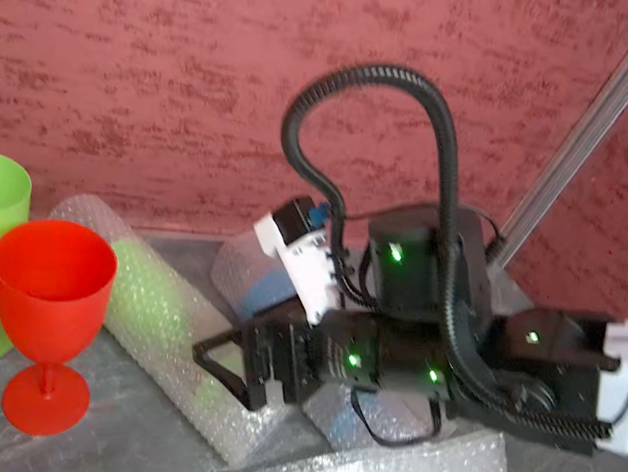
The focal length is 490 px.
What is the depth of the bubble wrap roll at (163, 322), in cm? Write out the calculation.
Actual span: about 8.8 cm
Edge pixels: (129, 353), (198, 291)
Apparent span = sqrt((198 - 129)^2 + (353 - 291)^2) = 93 px
Depth = focal length * actual span / apparent span = 490 * 8.8 / 93 = 46.4 cm
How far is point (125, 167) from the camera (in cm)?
62.6
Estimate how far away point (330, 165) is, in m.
0.718
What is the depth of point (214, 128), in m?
0.623
